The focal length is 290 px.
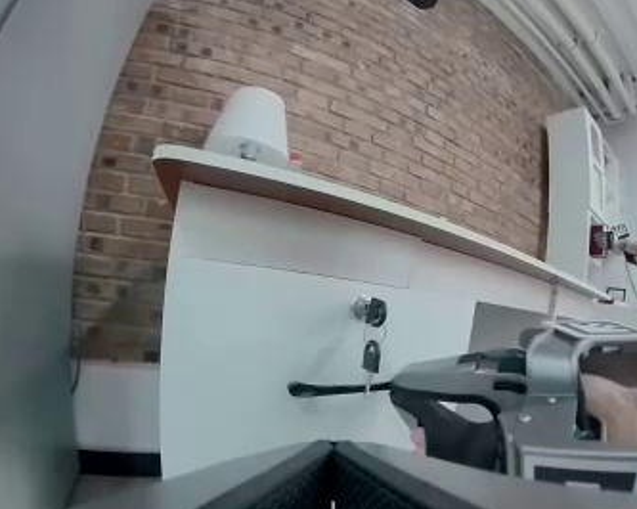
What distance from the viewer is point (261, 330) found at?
1.021 feet

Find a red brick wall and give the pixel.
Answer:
(278, 23)

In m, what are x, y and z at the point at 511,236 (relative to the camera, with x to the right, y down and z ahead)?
(1.020, -0.124, 1.385)

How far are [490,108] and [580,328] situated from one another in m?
1.63

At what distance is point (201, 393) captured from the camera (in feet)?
0.92

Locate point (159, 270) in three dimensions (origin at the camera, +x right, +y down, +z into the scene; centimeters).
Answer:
(-43.9, 3.5, 74.6)

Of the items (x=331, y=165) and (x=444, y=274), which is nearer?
(x=444, y=274)

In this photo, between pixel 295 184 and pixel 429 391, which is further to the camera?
pixel 295 184

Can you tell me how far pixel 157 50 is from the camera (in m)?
0.76

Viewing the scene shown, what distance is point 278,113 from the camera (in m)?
0.70

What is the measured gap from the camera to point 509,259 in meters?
0.45

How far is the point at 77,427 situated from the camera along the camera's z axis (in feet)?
1.91

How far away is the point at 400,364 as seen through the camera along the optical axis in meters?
0.39

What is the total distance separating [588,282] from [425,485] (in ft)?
6.24

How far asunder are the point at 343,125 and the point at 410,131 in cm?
30.6

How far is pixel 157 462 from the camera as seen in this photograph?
0.66 meters

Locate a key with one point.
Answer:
(373, 318)

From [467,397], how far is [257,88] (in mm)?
761

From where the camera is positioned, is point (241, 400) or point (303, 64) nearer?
point (241, 400)
